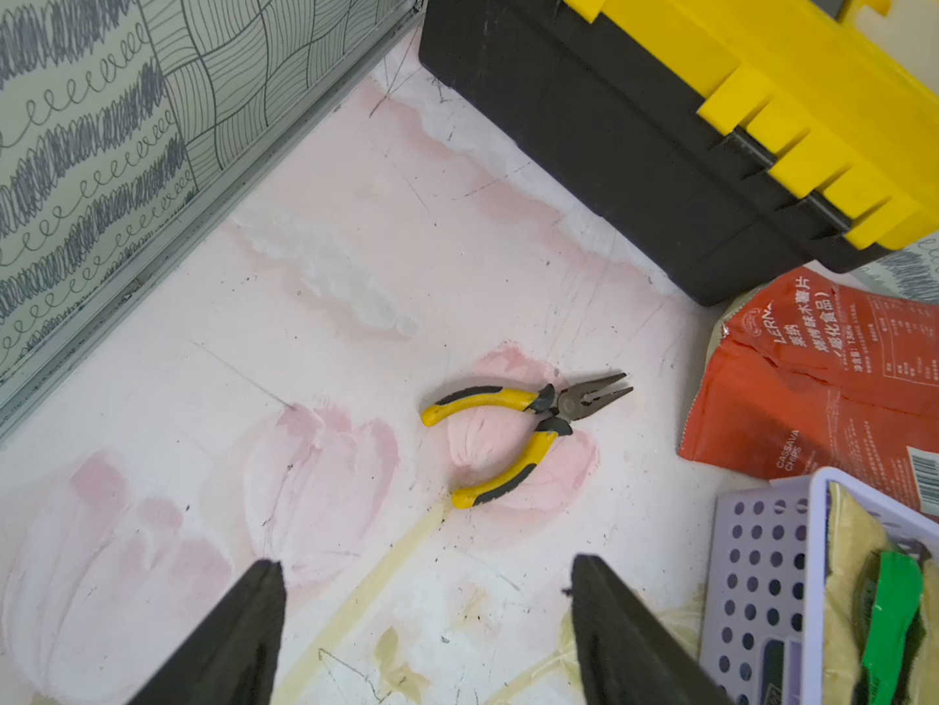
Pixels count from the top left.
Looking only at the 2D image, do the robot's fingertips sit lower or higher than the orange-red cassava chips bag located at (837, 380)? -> lower
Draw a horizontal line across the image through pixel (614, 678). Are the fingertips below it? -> no
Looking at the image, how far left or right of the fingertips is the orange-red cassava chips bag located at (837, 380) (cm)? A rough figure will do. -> right by 33 cm
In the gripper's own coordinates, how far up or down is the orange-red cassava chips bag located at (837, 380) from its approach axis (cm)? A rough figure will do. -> down by 10 cm
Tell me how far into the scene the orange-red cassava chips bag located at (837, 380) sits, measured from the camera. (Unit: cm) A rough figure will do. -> about 35 cm
